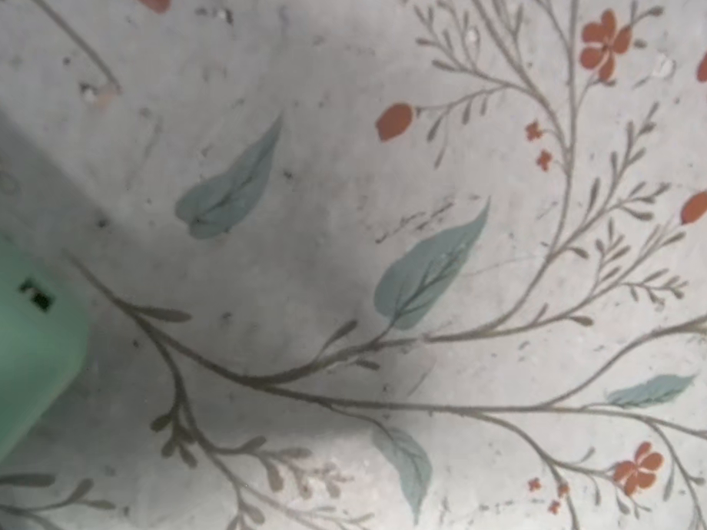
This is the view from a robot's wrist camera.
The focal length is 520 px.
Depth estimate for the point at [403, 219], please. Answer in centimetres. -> 11.1 cm
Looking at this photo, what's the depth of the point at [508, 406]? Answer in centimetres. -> 13.1 cm
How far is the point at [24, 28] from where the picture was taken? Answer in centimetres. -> 7.9 cm
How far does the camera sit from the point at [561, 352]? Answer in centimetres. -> 13.3 cm
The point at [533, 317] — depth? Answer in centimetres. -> 12.8 cm
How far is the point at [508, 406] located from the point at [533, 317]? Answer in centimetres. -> 2.1 cm
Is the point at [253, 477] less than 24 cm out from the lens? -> yes
